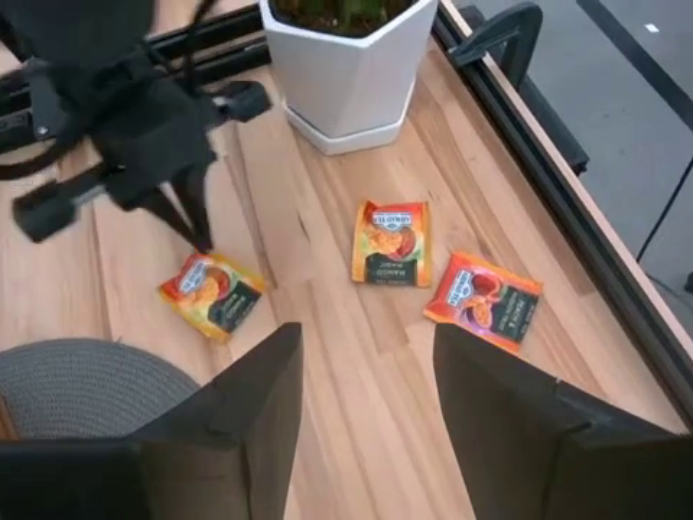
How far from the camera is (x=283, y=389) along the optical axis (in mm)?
76

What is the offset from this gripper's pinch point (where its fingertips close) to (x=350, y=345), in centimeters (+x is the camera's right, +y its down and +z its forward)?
(-0.4, 4.9, 26.2)

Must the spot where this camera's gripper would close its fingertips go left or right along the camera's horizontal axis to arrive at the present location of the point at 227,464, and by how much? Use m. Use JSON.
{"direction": "left", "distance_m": 0.019}

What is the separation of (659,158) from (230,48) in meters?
1.35

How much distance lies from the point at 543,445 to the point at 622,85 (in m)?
1.76

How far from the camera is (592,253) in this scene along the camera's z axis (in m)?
0.38

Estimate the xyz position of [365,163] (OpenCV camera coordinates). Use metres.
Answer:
(0.018, -0.091, 0.443)

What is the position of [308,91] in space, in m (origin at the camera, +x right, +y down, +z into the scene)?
(-0.032, -0.138, 0.384)

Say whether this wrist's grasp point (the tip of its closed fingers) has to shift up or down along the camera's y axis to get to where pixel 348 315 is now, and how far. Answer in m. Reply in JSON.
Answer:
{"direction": "down", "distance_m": 0.026}

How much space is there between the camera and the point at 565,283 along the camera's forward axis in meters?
0.38

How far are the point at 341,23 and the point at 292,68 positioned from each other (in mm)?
50

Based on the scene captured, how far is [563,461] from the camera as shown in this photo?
2.39 inches

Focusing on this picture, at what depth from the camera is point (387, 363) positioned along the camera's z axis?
14.34 inches

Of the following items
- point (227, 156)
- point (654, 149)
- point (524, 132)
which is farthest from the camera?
point (654, 149)

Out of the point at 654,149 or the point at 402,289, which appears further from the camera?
the point at 654,149

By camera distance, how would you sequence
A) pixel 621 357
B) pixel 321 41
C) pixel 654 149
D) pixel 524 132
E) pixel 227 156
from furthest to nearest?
pixel 654 149 > pixel 227 156 > pixel 524 132 > pixel 621 357 > pixel 321 41

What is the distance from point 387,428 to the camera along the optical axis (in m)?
0.34

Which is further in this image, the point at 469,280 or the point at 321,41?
the point at 469,280

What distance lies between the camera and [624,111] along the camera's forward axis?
1458 millimetres

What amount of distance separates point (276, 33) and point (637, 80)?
5.174 feet

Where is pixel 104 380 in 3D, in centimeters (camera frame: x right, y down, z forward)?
(-19.6, 9.7, 36.9)

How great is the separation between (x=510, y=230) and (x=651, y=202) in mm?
1160

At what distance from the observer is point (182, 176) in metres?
0.31

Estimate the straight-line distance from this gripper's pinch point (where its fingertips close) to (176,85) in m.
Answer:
0.22

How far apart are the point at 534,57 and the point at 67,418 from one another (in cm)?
168.8

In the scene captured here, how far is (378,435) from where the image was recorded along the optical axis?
1.123 feet

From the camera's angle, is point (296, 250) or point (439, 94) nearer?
point (296, 250)
